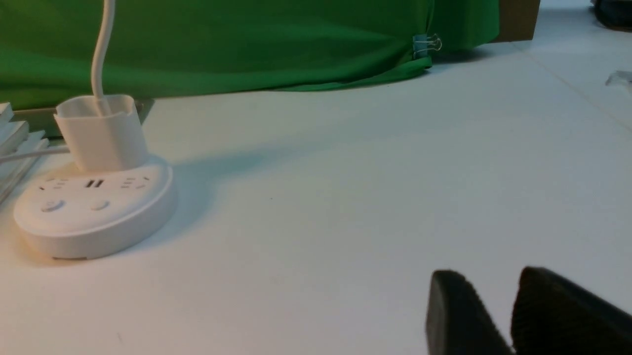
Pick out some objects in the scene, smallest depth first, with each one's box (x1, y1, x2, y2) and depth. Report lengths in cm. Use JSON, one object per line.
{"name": "white power strip", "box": [14, 156, 177, 259], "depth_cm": 36.6}
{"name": "white power adapter", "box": [14, 0, 177, 259], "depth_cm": 38.3}
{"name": "gray metal part", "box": [12, 99, 155, 140], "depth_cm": 59.1}
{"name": "green cloth", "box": [0, 0, 498, 109], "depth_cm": 60.4}
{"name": "brown cardboard box", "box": [493, 0, 540, 42], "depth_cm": 71.5}

